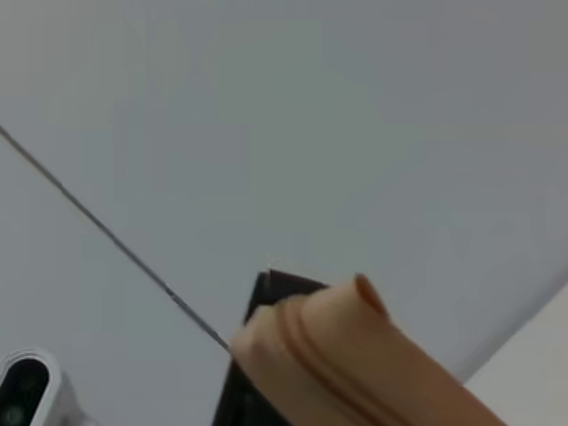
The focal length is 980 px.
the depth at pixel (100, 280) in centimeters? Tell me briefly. Somewhere near 71.8 centimeters.
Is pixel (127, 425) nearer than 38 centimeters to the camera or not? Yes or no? no
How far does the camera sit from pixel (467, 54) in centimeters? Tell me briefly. The camera is 74.9 centimeters from pixel (467, 54).
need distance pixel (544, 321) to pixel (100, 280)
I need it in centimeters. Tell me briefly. Best guess: 33.4 centimeters.
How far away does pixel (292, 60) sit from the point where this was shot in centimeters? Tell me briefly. Roughly 72.3 centimeters from the viewpoint.
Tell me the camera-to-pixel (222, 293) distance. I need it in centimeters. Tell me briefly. Pixel (222, 293) sits about 73.8 centimeters away.
